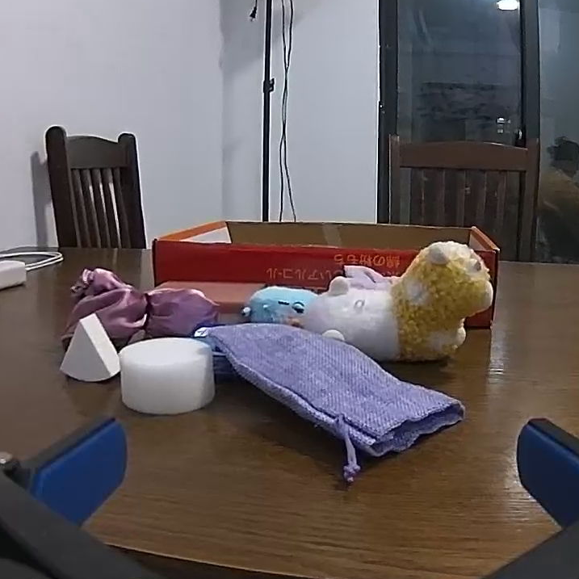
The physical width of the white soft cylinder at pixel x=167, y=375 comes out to 5.6 centimeters.
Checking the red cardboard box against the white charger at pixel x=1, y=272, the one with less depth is the red cardboard box.
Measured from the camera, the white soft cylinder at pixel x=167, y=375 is 33.6 centimeters away.
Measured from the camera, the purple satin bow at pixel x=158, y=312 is 44.1 centimeters away.
